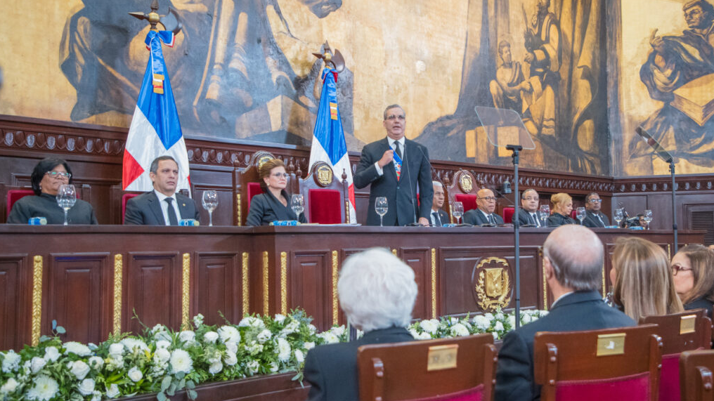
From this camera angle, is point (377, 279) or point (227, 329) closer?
point (377, 279)

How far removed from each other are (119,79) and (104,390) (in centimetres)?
409

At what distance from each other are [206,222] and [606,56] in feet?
27.5

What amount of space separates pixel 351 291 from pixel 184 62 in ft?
18.0

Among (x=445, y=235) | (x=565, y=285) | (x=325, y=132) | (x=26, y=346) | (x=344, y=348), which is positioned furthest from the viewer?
(x=325, y=132)

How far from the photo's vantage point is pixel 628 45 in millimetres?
11717

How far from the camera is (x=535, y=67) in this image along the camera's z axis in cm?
1072

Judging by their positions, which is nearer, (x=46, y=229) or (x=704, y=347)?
(x=704, y=347)

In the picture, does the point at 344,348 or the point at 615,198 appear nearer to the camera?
the point at 344,348

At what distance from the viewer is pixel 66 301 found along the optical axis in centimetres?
352

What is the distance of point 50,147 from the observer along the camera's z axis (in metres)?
5.84

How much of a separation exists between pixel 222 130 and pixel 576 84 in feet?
22.7

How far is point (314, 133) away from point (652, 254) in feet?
16.6

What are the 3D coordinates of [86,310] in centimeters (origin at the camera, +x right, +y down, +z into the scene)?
(-148, 60, 359)

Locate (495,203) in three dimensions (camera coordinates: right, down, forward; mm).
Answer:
(1812, 37, 8547)

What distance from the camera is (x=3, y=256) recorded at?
334cm

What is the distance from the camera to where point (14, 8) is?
579 cm

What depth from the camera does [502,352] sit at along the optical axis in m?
2.14

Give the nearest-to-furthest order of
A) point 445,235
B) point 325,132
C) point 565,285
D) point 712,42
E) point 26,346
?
point 565,285 → point 26,346 → point 445,235 → point 325,132 → point 712,42

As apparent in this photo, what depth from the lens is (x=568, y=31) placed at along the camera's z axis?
11358mm

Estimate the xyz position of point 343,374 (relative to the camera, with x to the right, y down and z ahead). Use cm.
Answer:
(-4, 48, 181)

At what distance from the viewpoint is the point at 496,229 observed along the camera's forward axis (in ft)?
17.6

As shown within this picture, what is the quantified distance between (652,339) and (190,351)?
2.16 m
